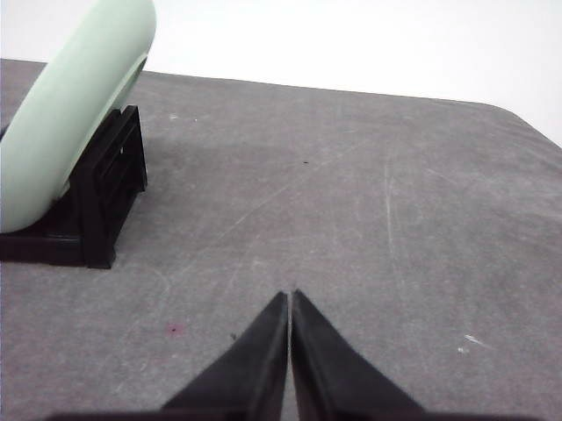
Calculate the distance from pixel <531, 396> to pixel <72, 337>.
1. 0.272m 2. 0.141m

1

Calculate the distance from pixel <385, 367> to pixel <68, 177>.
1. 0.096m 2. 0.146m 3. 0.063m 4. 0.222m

4

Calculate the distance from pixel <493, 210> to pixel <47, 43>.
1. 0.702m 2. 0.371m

1

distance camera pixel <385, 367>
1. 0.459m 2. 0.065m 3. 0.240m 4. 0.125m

3

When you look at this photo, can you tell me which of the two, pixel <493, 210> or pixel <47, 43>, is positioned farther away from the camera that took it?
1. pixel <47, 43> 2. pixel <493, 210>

1

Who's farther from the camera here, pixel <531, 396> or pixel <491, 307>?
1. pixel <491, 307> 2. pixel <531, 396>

1

